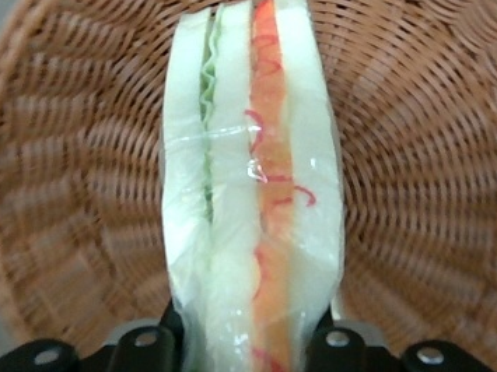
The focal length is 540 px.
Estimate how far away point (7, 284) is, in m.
0.256
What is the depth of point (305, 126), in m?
0.148
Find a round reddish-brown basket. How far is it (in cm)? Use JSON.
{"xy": [476, 130], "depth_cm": 25.8}
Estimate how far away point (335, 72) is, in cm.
26.3
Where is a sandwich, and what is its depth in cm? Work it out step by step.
Pixel: (254, 200)
Edges: (163, 217), (343, 217)
Apparent size = 343 - 163 = 180 px
Actual size: about 4.7 cm
Distance from the camera = focal length * actual size / apparent size = 540 * 4.7 / 180 = 14.1 cm
